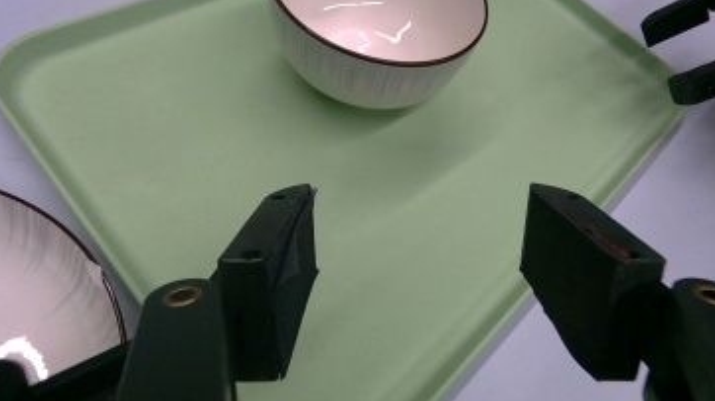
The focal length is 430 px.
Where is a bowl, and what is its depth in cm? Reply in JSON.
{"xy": [380, 22], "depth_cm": 26.9}
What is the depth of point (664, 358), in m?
0.067
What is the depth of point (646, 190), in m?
0.282
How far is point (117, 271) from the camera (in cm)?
17.5
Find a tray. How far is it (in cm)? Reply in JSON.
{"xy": [164, 113], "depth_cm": 22.7}
